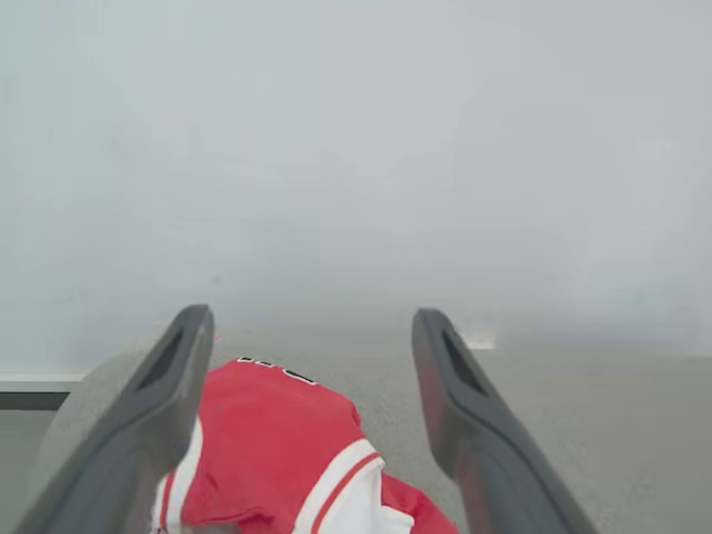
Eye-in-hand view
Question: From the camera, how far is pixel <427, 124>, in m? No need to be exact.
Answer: 0.58

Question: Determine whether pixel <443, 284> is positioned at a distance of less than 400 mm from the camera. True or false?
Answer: False

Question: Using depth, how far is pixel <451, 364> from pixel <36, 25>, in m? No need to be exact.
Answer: 0.54

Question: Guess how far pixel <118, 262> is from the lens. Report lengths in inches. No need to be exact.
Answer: 24

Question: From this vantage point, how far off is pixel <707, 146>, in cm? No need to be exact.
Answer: 66

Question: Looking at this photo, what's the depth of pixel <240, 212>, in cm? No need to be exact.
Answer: 60

